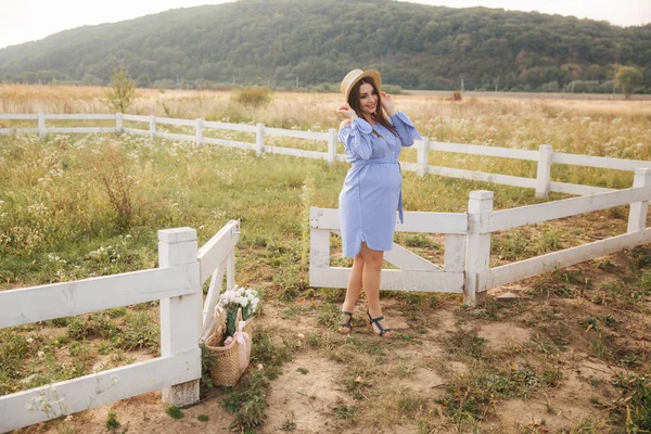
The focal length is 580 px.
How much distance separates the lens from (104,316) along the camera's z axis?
16.0ft

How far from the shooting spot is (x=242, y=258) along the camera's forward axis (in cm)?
649

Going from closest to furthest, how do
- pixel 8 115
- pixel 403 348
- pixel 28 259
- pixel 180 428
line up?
pixel 180 428
pixel 403 348
pixel 28 259
pixel 8 115

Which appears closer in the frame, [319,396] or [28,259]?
[319,396]

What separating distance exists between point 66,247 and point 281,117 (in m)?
14.7

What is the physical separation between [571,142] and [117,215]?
36.5ft

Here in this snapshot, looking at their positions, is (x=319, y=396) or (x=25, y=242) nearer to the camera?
(x=319, y=396)

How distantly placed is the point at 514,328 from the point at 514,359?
0.64 m

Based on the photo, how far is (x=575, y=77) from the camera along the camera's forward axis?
253ft

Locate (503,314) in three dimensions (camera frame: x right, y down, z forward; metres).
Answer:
(1.58, 0.86, 5.12)

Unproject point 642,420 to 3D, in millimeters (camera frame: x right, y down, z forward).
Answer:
(1831, 1174, 3336)

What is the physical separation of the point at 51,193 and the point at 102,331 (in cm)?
399

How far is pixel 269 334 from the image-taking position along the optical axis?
466 centimetres

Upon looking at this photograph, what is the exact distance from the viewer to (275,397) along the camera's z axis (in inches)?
144

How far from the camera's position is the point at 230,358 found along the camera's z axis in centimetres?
371

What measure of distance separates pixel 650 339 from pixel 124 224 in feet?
19.5

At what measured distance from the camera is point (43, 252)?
6383 millimetres

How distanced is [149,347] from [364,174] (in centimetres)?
210

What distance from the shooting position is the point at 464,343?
14.7ft

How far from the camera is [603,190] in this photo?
935cm

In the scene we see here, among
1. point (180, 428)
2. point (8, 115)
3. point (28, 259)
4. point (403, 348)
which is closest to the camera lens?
point (180, 428)

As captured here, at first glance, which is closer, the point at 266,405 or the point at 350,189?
the point at 266,405

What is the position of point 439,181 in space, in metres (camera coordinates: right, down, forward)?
(2.17, -0.67, 10.96)
